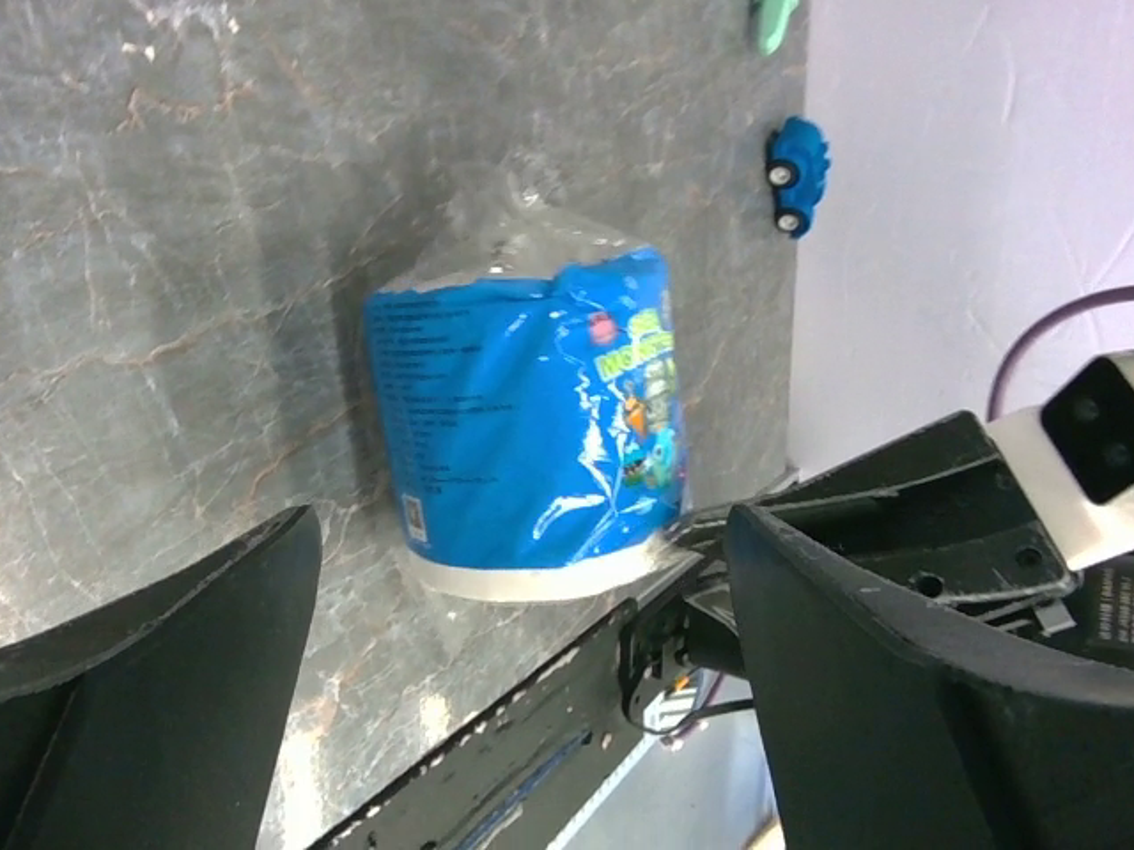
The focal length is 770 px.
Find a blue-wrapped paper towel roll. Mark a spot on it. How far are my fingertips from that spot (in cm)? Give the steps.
Where the fingertips would meet: at (521, 523), depth ≈ 14.9 cm
Blue-wrapped paper towel roll: at (521, 358), depth ≈ 22.9 cm
Forward = object depth - fingertip depth = 22.9 - 14.9 = 8.0 cm
Right of the fingertips ≈ -0.1 cm
Down from the fingertips ≈ -3.9 cm
Total distance = √(forward² + right² + down²) = √(8.0² + (-0.1)² + (-3.9)²) = 8.9 cm
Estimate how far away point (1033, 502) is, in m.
0.273
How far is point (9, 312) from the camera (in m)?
0.195
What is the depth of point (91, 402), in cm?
21.4
